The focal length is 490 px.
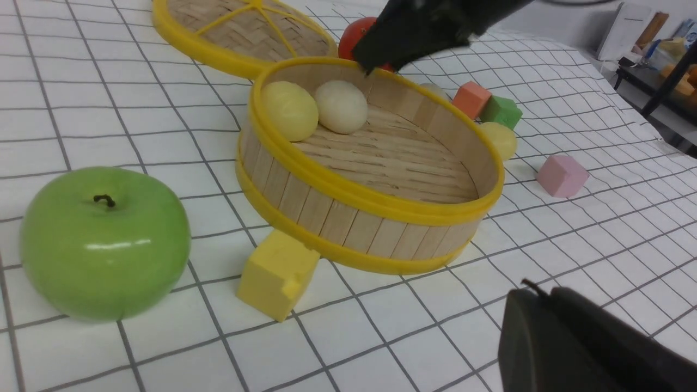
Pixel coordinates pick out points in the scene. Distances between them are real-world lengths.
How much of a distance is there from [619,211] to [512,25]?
2.346 feet

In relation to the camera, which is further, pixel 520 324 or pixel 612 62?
pixel 612 62

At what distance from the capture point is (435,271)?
382 mm

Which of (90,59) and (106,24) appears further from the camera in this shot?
(106,24)

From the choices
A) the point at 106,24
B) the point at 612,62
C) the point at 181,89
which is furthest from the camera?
the point at 612,62

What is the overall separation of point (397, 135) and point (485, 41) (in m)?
0.581

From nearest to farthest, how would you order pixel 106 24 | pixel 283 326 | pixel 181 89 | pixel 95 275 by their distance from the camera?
pixel 95 275 < pixel 283 326 < pixel 181 89 < pixel 106 24

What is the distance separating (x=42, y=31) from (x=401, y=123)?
0.343 meters

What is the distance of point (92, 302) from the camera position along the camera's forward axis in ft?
0.761

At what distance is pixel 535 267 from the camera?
0.430 metres

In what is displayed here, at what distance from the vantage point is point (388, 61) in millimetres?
391

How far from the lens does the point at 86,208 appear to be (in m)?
0.230

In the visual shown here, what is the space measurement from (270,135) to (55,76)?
20.9 cm

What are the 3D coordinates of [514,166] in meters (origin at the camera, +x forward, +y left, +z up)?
(0.570, -0.189, 0.041)

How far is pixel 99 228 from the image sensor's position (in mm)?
225

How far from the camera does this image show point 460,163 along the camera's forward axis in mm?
465

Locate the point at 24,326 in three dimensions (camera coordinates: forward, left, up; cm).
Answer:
(24.6, 16.3, -6.2)

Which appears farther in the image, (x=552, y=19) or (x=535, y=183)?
(x=552, y=19)

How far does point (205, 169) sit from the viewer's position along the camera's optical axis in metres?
0.384

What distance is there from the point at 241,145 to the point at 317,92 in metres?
0.089

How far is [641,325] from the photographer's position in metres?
0.415

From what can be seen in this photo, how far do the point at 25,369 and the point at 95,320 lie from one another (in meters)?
0.036

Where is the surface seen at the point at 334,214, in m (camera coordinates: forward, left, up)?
(0.330, 0.011, -0.009)
